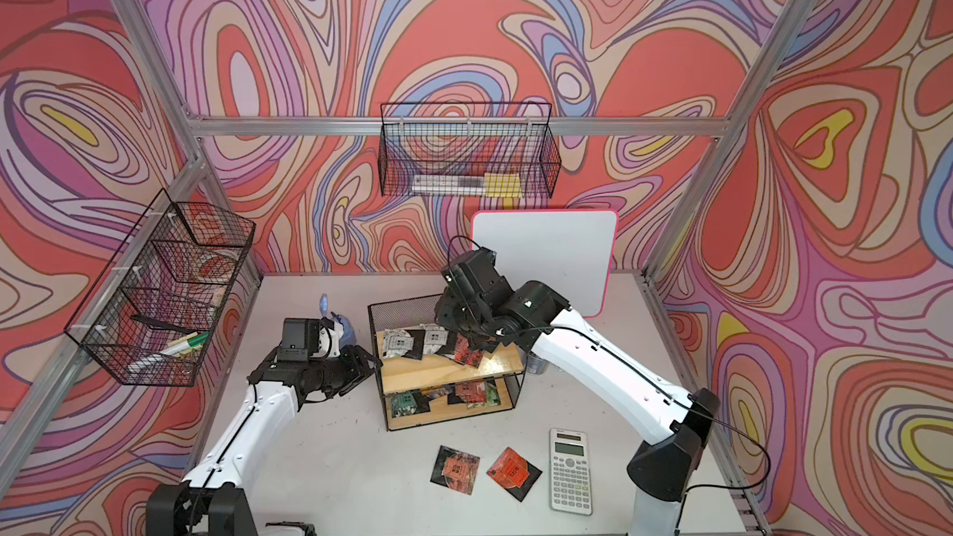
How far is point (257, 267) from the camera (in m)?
1.223
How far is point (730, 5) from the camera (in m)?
0.763
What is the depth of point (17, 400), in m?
0.555
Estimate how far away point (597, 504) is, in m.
0.822
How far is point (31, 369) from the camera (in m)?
0.582
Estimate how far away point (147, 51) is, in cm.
77.6
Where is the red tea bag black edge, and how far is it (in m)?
(454, 469), 0.859 m
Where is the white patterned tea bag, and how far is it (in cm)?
(396, 342), 86.1 cm
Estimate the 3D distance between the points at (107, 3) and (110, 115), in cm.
19.5
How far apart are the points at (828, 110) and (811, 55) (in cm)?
12.5
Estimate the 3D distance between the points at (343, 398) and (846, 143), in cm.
95.5
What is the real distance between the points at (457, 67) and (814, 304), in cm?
79.8
